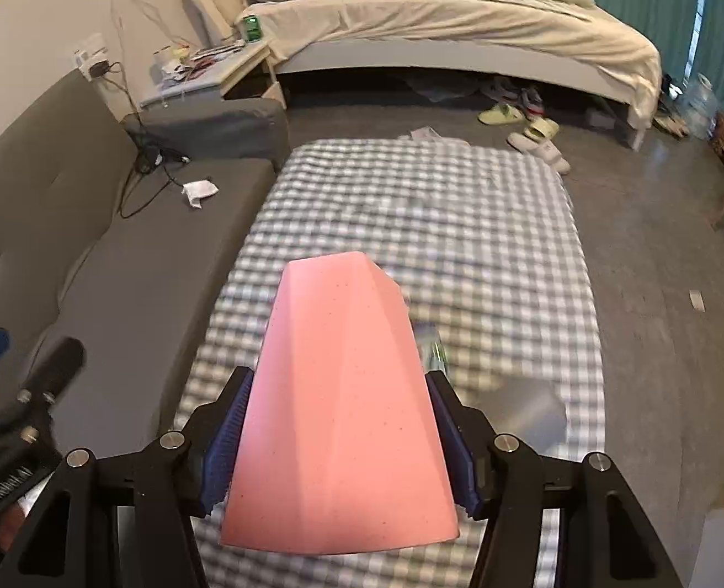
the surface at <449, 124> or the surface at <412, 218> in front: The surface at <412, 218>
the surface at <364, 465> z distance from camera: 7.2 cm
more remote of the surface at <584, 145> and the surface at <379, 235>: The surface at <584, 145>
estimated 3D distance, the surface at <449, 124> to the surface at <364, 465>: 156.8 cm
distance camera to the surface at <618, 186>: 108.8 cm
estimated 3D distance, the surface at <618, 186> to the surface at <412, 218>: 131.0 cm
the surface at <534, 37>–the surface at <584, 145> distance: 55.7 cm
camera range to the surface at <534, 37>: 96.3 cm
